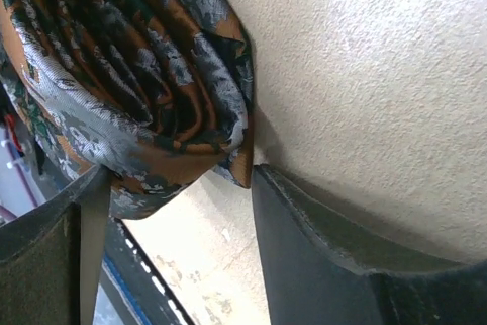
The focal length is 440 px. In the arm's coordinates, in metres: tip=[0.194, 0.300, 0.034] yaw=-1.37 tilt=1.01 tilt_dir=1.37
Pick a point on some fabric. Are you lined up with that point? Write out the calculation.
Fabric: at (125, 54)
Spot straight below the gripper: (181, 171)
Gap right in the image ≈ -0.023 m
Gap up in the image ≈ 0.036 m
Image right, in the arm's axes = (cos(yaw), sin(yaw)) = (cos(-1.37), sin(-1.37)) = (0.199, -0.980)
Image up, in the arm's axes = (-sin(yaw), cos(yaw)) = (0.980, 0.199)
Move = gap right × image right + gap up × image up = -0.023 × (0.199, -0.980) + 0.036 × (0.980, 0.199) = (0.031, 0.030) m
Target = tip + move = (0.194, 0.300) + (0.031, 0.030) = (0.225, 0.330) m
Length of the move = √(0.031² + 0.030²) = 0.043 m
Lined up (within 0.02 m)? 0.043 ≥ 0.02, so no
